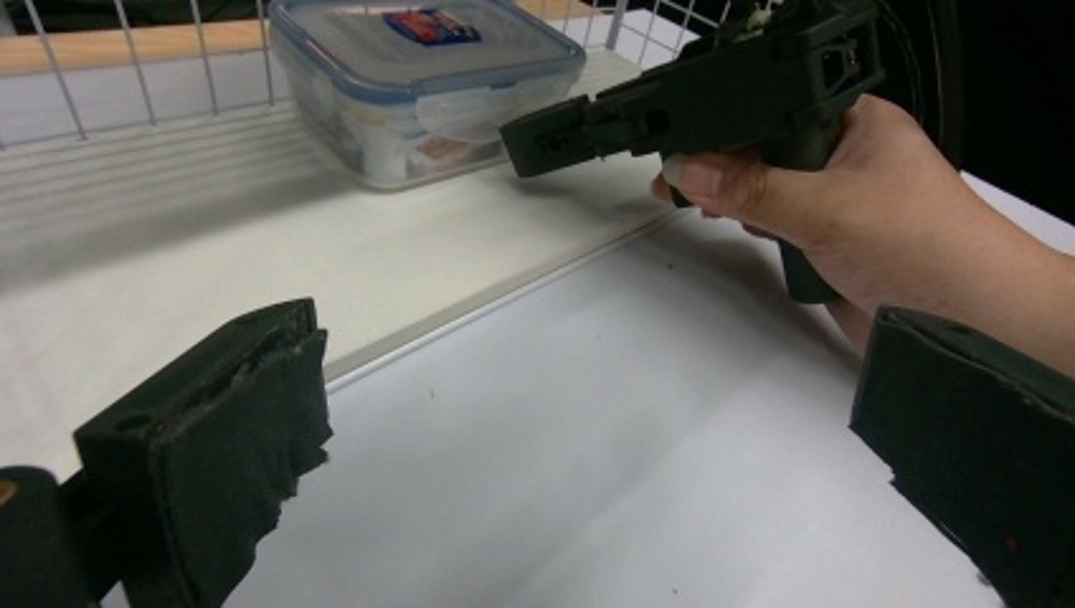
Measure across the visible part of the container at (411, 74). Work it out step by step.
Actual size: about 12.1 cm
Edges: (292, 95), (566, 95)
Apparent size = 566 - 292 = 274 px
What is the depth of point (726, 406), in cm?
21.1
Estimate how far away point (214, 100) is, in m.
0.252
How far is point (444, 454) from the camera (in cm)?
17.4
